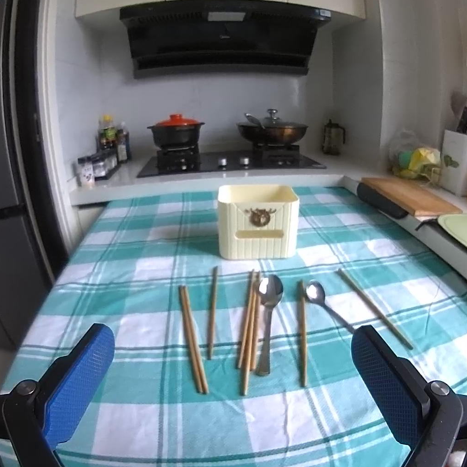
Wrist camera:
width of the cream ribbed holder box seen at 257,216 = 15.9 cm
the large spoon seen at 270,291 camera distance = 47.4 cm
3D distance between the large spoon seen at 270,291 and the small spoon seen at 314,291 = 7.6 cm
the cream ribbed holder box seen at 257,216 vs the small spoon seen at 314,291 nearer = the small spoon
